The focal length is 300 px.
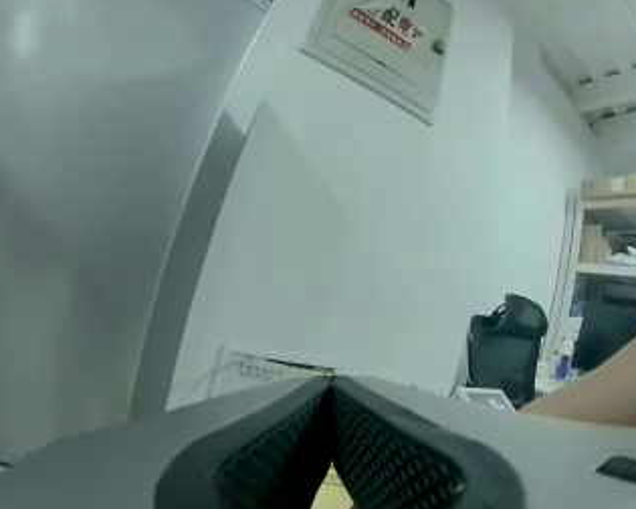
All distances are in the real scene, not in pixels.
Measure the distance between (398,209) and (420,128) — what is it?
0.28 metres

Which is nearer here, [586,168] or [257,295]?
[257,295]

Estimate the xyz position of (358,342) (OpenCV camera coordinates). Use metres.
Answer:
(0.111, 0.248, 0.842)

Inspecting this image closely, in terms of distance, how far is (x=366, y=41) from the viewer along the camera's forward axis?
2.515ft

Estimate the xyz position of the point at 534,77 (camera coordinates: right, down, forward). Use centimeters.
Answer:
(137.8, -109.9, 147.6)

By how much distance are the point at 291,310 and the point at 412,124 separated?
0.65 m

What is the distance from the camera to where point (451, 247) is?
0.95m

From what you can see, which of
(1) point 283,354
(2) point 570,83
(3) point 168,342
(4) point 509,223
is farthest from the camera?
(2) point 570,83

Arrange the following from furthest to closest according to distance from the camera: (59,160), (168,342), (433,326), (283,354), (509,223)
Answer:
(509,223)
(433,326)
(283,354)
(168,342)
(59,160)

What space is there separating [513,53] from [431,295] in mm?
1622

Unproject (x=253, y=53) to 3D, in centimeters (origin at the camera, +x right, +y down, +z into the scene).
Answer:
(-16.9, -50.3, 66.3)

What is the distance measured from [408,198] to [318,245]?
1.049 ft

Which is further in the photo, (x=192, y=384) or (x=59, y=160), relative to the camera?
(x=192, y=384)

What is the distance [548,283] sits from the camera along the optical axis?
1608mm

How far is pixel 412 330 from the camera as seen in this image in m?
0.91

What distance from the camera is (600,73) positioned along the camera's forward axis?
1.49 m

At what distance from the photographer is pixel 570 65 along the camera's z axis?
1.56 metres

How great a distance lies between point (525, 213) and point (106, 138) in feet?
5.92

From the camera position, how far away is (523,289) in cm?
148.8

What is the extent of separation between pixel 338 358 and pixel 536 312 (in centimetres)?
90.2

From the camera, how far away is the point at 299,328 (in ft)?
2.54

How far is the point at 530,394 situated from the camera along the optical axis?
1.12 m

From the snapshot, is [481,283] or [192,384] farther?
[481,283]
